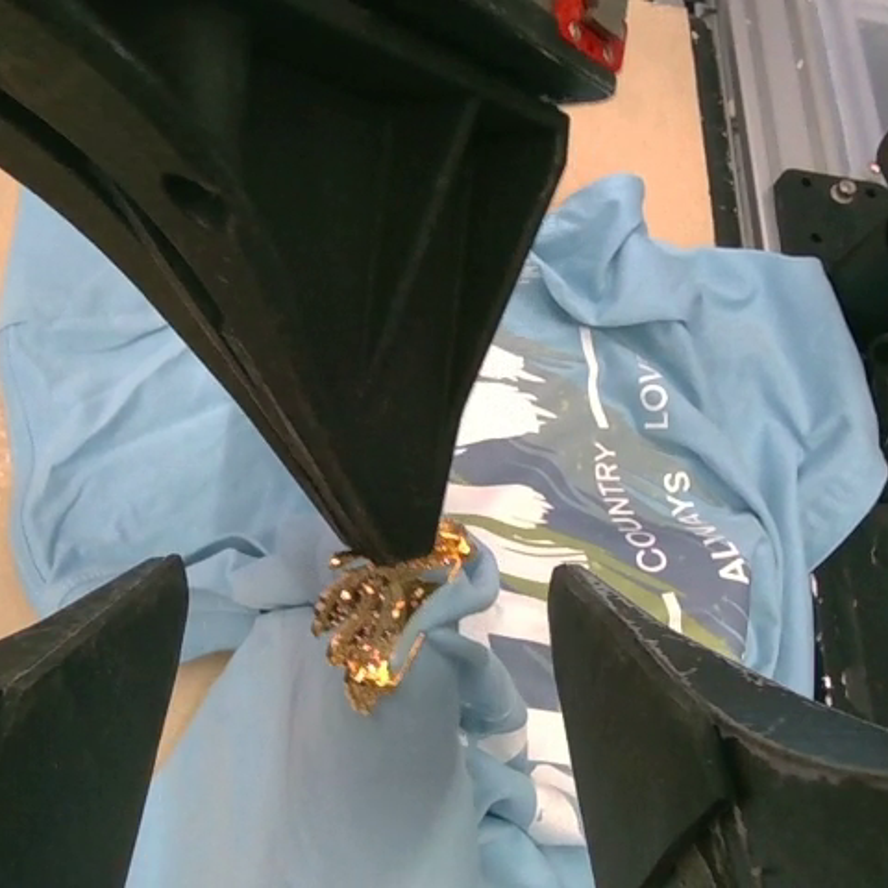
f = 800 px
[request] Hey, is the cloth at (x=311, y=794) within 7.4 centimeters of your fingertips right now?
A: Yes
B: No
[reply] B
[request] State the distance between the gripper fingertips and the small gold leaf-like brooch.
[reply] 0.4 centimeters
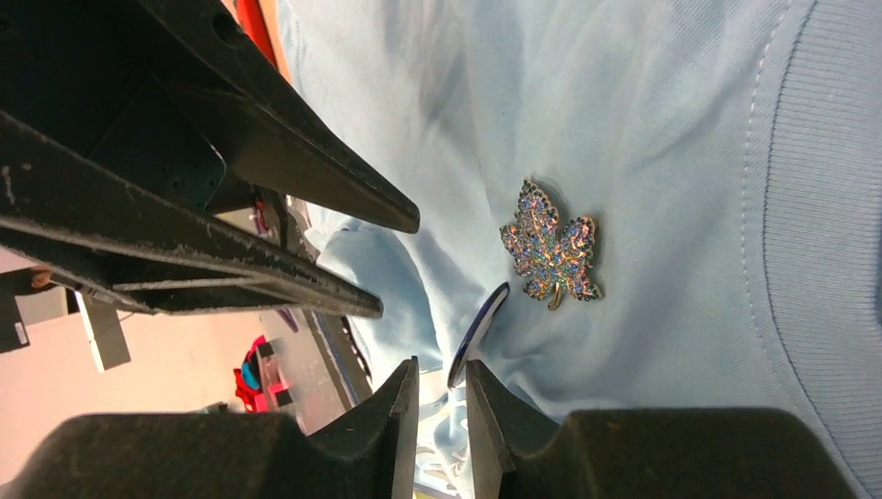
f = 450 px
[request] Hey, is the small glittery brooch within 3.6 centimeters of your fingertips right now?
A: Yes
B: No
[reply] B
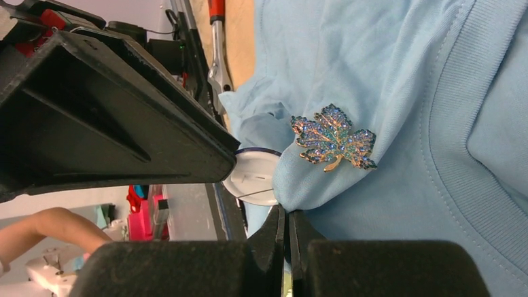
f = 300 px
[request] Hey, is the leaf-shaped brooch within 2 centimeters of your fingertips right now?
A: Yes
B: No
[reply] B
